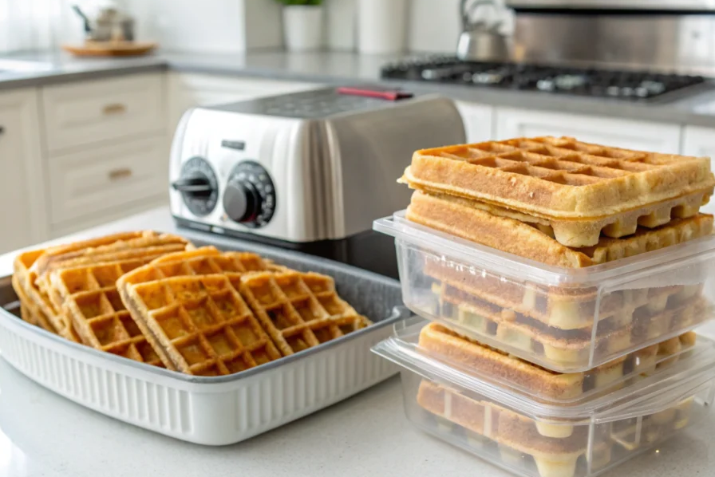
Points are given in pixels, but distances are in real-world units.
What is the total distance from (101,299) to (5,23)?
9.52 ft

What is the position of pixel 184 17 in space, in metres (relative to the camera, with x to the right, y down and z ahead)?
(-0.76, -0.98, 3.65)

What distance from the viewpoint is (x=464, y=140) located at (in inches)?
52.0

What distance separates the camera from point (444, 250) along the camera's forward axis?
2.22ft

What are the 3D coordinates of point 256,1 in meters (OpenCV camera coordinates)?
(-0.44, -1.02, 3.58)

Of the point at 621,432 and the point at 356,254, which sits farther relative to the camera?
the point at 356,254

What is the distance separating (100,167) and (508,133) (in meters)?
1.45

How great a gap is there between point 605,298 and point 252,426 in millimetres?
322

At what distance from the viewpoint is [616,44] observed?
289cm

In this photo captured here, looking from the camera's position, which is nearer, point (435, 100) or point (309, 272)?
point (309, 272)

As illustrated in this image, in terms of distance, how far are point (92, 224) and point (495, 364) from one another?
251cm

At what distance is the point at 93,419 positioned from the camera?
777mm

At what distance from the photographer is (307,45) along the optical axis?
364cm

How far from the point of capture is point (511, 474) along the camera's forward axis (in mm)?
701

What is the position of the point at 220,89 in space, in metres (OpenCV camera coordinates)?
(-0.50, -0.55, 3.04)

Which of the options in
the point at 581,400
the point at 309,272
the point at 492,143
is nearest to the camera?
the point at 581,400

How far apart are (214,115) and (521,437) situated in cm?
66

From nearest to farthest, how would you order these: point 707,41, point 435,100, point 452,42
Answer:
1. point 435,100
2. point 707,41
3. point 452,42

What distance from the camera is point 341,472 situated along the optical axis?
70 cm

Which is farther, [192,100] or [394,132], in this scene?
[192,100]

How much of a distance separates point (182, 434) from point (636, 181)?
44 centimetres

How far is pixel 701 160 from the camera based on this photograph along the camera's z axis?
0.70 meters

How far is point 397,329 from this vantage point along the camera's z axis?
788mm
